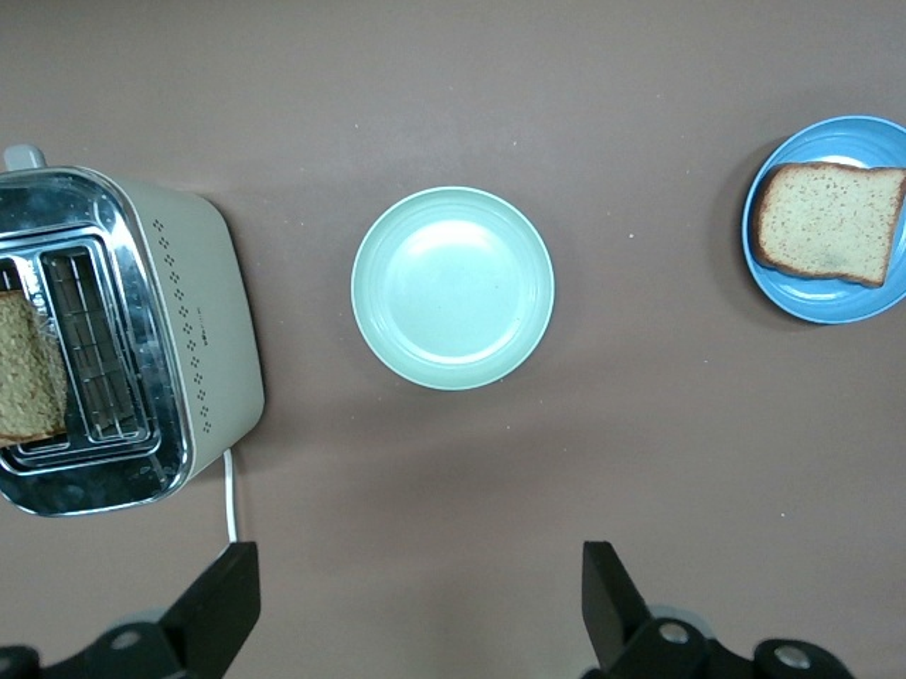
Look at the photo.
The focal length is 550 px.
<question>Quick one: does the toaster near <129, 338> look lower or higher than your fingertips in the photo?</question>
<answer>higher</answer>
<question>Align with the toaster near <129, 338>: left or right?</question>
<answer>left</answer>
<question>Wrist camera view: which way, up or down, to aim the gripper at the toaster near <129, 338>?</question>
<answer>up</answer>
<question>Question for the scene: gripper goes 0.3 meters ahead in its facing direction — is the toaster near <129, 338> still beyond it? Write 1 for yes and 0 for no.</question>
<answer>0</answer>
